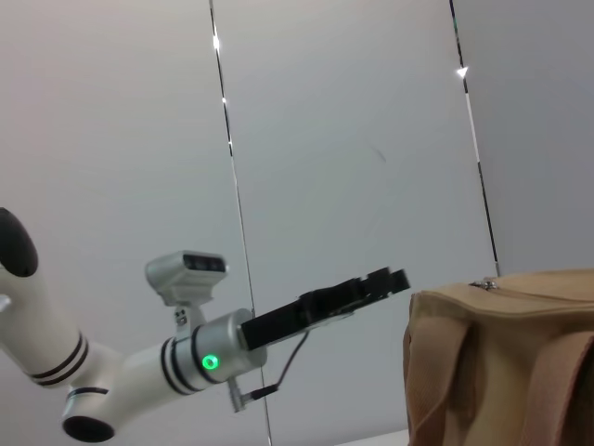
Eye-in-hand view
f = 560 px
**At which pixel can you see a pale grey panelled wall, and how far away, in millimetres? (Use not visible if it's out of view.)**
(x=352, y=140), 918 mm

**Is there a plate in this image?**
No.

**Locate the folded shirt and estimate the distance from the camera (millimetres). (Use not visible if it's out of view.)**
not visible

